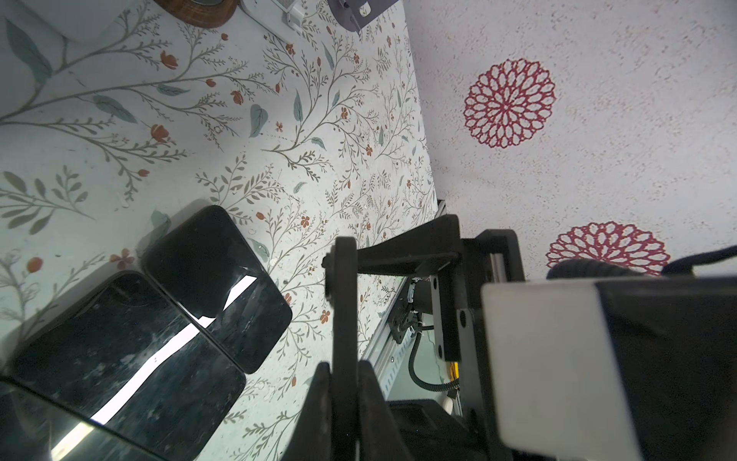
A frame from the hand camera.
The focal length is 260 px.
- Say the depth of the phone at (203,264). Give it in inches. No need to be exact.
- 8 in
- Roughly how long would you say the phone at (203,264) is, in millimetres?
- 144 mm
